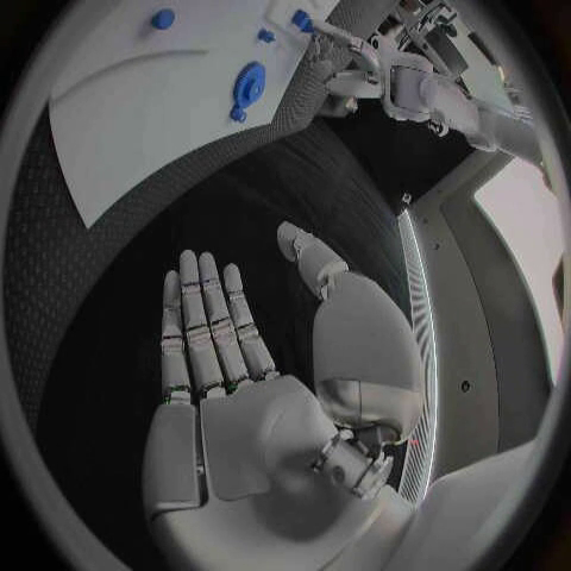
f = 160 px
**Is point (184, 156) less than 0.3 m away from where the picture was taken?**
yes

**Please report the distance between the lens and point (248, 124). In m, please. No need to be exact.**
0.24 m

**Camera-to-point (152, 183) range? In m, please. No need to be exact.**
0.15 m

**Distance between point (173, 182) and point (152, 183) please
In m, please. No need to be exact.**
0.04 m

**Compare the depth of point (170, 130) and point (149, 204); which is closer to the camera?**
point (170, 130)

**how far is it point (149, 204) to point (248, 124)
In m, please. No need to be exact.**
0.21 m

**How far does the camera sit from point (173, 182)? In m, please. No need to be exact.**
0.19 m

